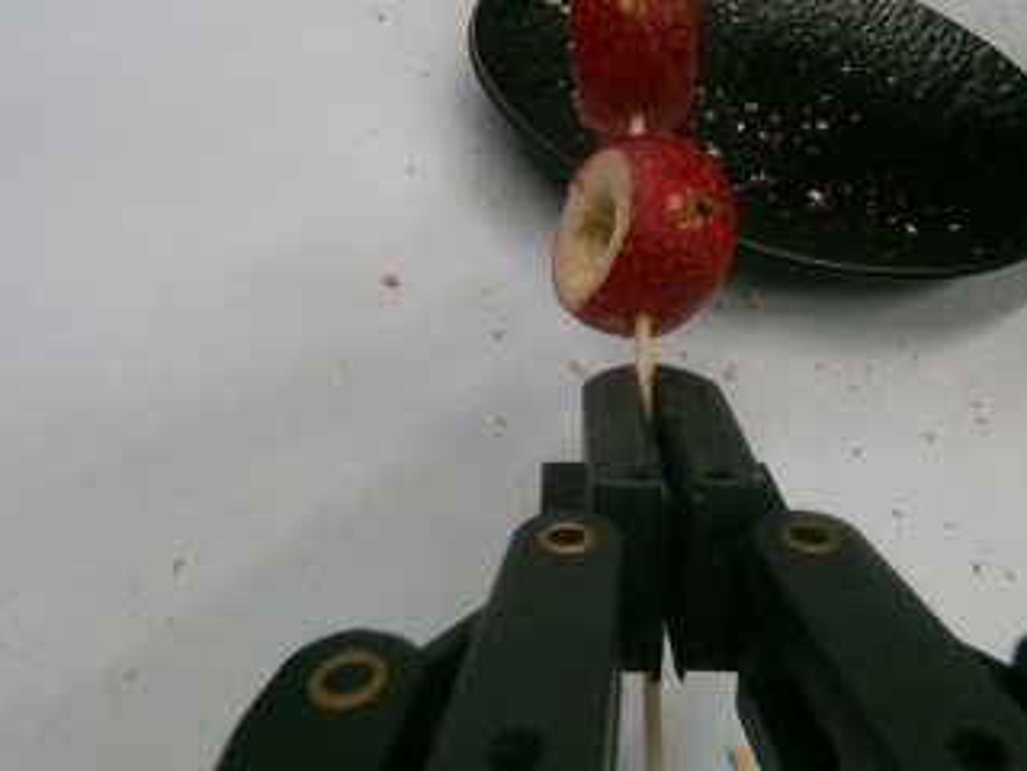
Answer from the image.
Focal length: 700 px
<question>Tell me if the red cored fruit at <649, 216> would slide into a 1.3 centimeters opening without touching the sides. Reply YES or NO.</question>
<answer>NO</answer>
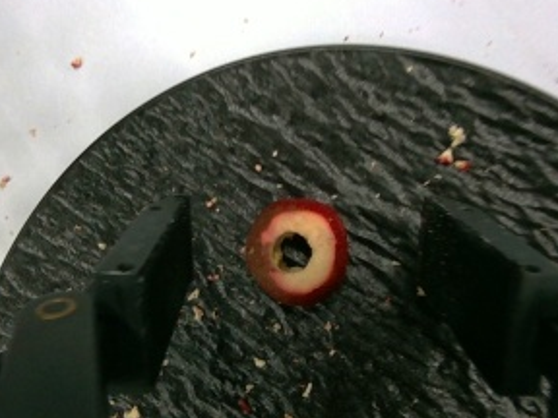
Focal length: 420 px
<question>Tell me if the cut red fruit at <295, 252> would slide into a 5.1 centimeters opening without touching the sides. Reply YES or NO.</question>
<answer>YES</answer>
